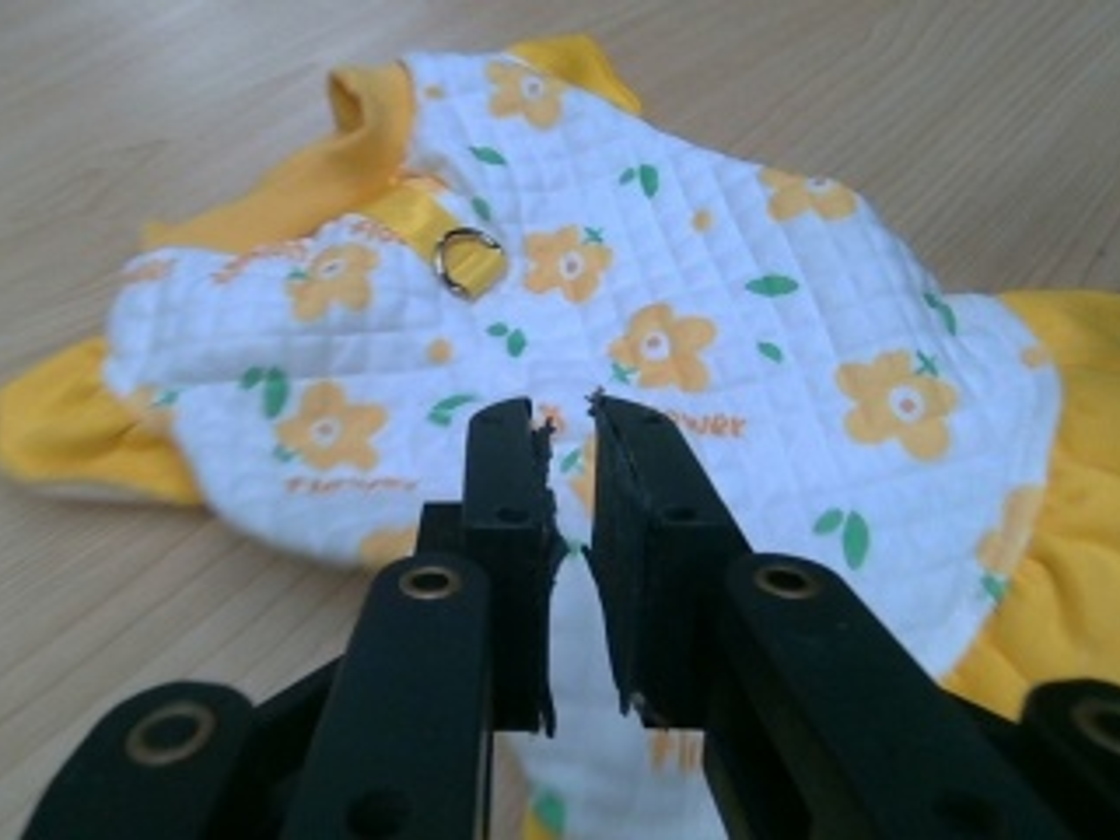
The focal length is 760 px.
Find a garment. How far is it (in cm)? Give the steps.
Position in the image: (712, 288)
Edge pixels: (154, 233), (1055, 434)
Span in pixels = √((1055 − 154)² + (434 − 233)²) = 923 px
Real span ≈ 27.0 cm
Distance from the camera = focal length × real span ÷ span in pixels = 760 × 27.0 ÷ 923 = 22.2 cm
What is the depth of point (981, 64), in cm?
30.5
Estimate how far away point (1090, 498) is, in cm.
17.9
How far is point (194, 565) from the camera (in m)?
0.193
